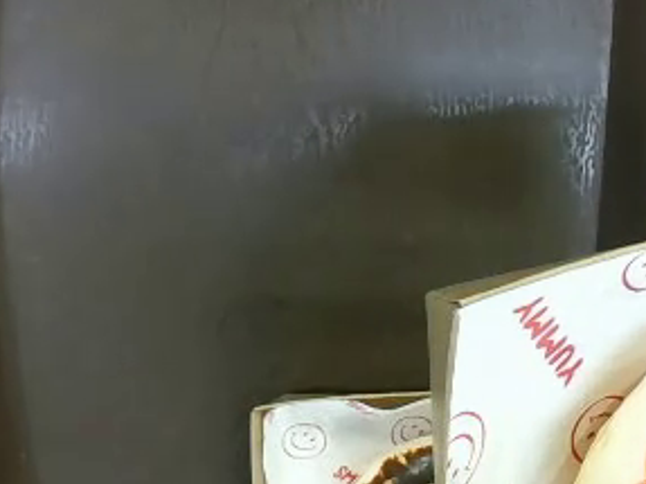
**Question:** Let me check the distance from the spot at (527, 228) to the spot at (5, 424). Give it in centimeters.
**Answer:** roughly 24.2 cm

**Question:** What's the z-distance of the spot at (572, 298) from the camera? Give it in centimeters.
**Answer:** roughly 13.7 cm

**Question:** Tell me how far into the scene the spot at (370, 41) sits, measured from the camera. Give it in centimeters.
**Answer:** roughly 30.2 cm

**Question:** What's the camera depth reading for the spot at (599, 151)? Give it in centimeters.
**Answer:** roughly 30.3 cm

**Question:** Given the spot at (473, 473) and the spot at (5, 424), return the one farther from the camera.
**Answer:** the spot at (5, 424)

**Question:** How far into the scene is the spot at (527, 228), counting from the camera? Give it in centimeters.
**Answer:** roughly 31.1 cm

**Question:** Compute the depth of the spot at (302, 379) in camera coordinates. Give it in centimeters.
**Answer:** roughly 33.0 cm

